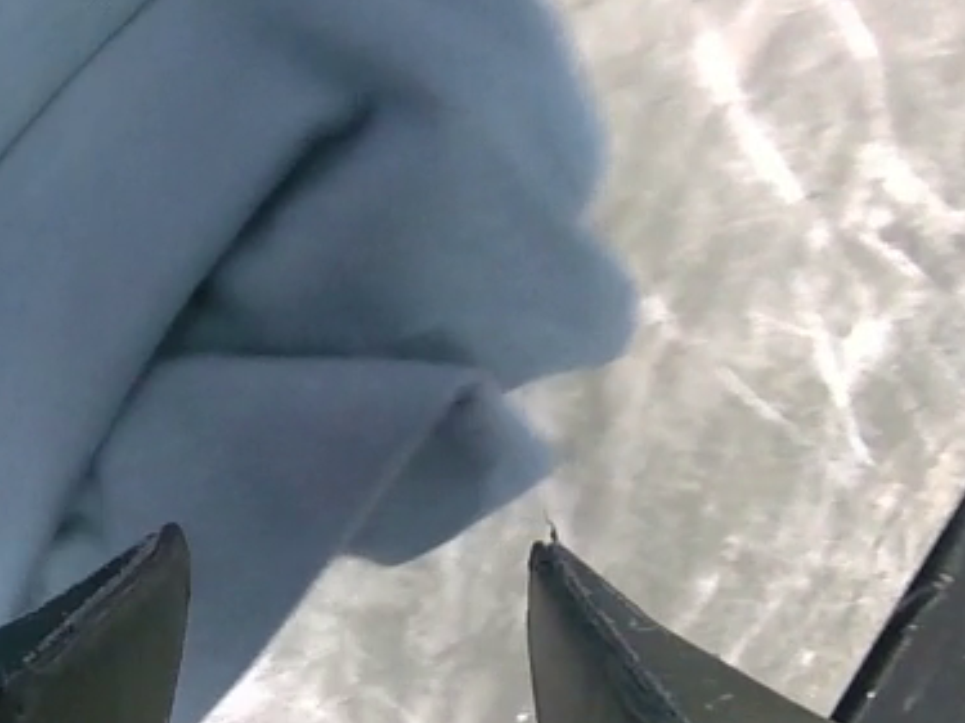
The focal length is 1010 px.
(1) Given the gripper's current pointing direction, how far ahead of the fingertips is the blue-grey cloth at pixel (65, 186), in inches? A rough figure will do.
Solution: I'd say 2 inches.
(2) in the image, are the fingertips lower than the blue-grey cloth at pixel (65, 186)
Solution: Yes.
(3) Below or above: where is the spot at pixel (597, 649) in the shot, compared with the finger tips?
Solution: In the shot, the spot at pixel (597, 649) is below the finger tips.
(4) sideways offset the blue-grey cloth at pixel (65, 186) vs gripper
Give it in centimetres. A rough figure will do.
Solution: Looks like 5 centimetres left.
